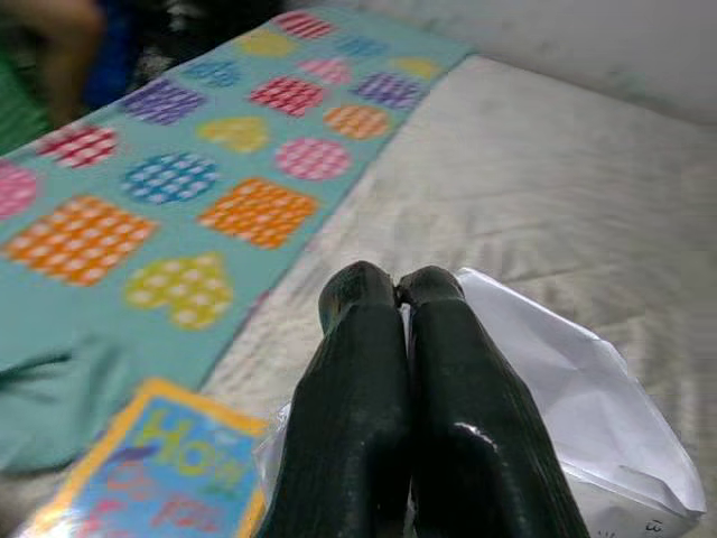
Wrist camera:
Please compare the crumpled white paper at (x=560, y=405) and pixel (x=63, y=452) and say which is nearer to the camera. It's the crumpled white paper at (x=560, y=405).
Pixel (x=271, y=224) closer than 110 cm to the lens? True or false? true
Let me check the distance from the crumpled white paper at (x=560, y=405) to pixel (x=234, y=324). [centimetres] I'd say 47.3 cm.
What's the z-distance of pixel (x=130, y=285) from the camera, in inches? About 21.8 in.
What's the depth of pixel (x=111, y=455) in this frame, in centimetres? Roughly 40.9 cm.
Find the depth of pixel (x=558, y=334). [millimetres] Maybe 113 mm.
